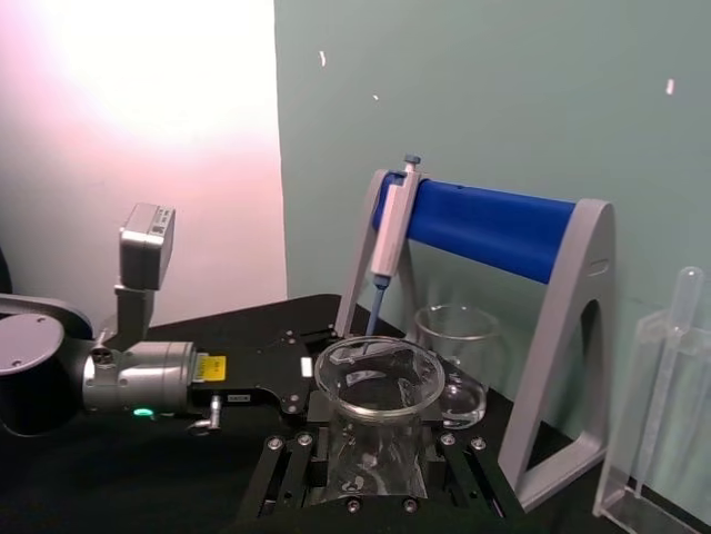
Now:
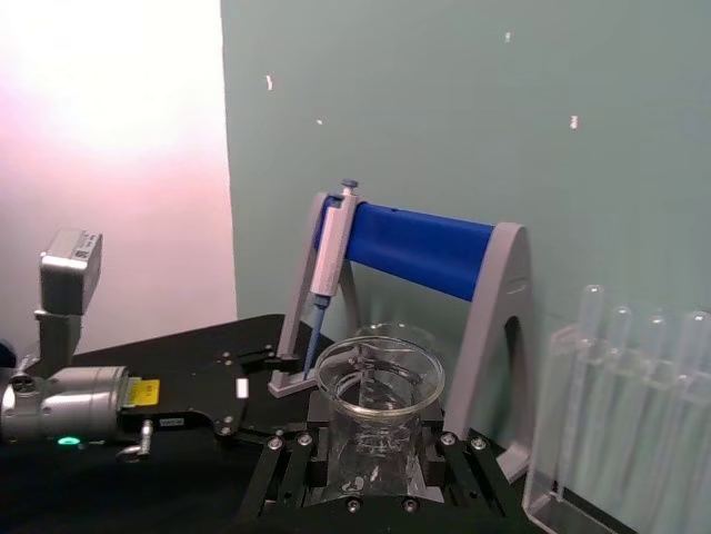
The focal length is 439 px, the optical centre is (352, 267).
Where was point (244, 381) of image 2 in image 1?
[309, 360]
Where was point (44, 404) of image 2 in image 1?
[121, 376]
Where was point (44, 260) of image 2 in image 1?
[124, 235]
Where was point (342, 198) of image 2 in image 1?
[405, 175]
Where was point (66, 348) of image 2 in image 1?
[141, 323]
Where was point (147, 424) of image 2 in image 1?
[215, 399]
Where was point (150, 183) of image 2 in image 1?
[205, 162]
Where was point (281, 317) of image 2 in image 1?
[337, 297]
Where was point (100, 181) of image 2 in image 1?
[158, 162]
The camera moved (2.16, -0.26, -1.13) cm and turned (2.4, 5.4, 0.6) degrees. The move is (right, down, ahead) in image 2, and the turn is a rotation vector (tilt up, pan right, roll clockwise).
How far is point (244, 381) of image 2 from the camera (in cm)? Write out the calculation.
Same point in image 1: (309, 360)
Lens distortion: small
With the camera's turn undone = (309, 360) rotated by (-2.4, -5.4, -0.6) degrees = (267, 382)
Parallax in x = 267 − 244 = 23 px
Pixels from centre = 267 − 352 = -85 px
Depth = (focal length × move right − pixels from centre × move ahead) ÷ parallax = (439 × 2.16 − (-85) × (-1.13)) ÷ 23 = (948.24 − 96.05) ÷ 23 = 852.19 ÷ 23 = 37.1 cm
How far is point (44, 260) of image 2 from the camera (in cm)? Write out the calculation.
Same point in image 1: (124, 235)
Lens distortion: small
With the camera's turn undone = (124, 235) rotated by (-2.4, -5.4, -0.6) degrees = (69, 255)
Parallax in x = 69 − 44 = 25 px
Pixels from centre = 69 − 352 = -283 px
Depth = (focal length × move right − pixels from centre × move ahead) ÷ parallax = (439 × 2.16 − (-283) × (-1.13)) ÷ 25 = (948.24 − 319.79) ÷ 25 = 628.45 ÷ 25 = 25.1 cm
